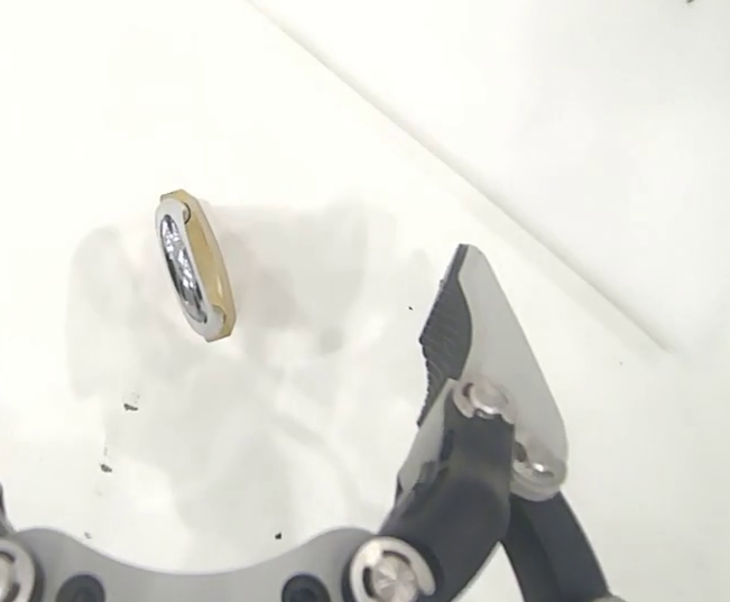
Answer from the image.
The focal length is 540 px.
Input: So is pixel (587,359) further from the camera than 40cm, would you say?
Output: No
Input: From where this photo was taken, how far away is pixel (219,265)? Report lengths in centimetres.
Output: 15.8
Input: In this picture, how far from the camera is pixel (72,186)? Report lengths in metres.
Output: 0.166
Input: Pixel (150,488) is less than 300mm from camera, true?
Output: Yes
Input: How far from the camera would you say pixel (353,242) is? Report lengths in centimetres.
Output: 18.6
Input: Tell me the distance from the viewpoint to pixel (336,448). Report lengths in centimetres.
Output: 19.4
